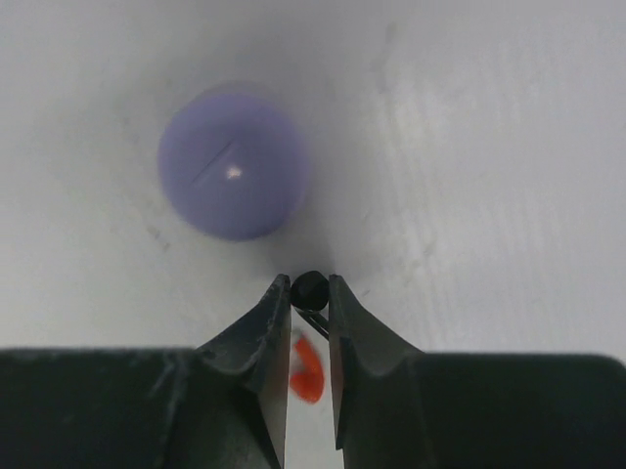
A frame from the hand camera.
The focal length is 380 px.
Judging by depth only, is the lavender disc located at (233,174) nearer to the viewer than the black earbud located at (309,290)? Yes
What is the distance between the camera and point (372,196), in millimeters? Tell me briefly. Looking through the camera, point (372,196) is about 141 millimeters away.
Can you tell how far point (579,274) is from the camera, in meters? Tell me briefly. Point (579,274) sits 0.150 meters from the camera.
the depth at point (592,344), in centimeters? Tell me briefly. In camera coordinates, point (592,344) has a depth of 16.3 centimeters.
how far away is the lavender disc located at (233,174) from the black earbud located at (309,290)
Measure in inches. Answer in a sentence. Measured in 3D, the distance from the black earbud located at (309,290) to the lavender disc located at (233,174) is 2.1 inches.
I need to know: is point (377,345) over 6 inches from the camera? No
